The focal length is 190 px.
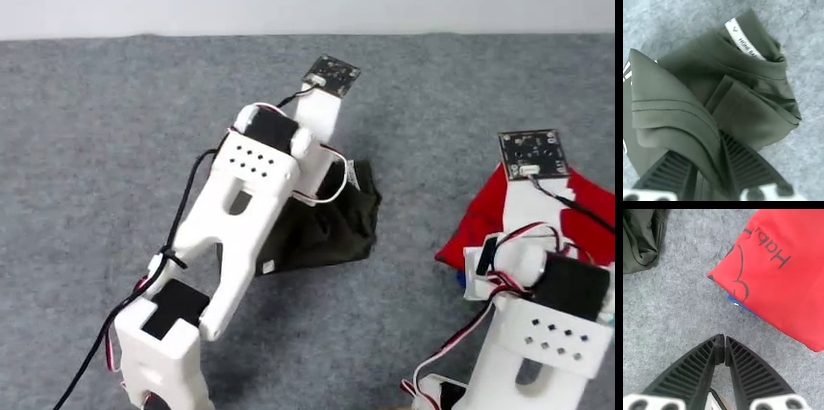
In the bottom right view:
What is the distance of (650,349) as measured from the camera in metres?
0.26

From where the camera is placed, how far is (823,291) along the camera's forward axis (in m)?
0.18

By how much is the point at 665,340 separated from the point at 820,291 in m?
0.20

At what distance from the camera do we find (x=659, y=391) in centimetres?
7.9

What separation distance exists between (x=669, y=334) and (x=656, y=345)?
0.02 metres

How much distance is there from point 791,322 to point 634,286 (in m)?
0.20

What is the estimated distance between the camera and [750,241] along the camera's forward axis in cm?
21.2

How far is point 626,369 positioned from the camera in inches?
10.32

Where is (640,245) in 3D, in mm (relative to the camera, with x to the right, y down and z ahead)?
(-105, -81, 247)

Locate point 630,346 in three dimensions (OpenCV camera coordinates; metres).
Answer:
(-0.122, 0.049, 0.260)

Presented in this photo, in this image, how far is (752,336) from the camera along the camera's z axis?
0.27m

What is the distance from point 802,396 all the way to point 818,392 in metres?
0.03

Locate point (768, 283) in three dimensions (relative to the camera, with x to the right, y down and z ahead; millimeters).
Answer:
(47, -28, 197)

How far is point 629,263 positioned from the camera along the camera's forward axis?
248mm

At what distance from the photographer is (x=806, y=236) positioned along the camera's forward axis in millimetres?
196

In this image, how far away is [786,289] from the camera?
192 mm

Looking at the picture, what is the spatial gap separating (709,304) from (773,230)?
0.399 feet

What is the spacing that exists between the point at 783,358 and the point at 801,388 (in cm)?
5.6
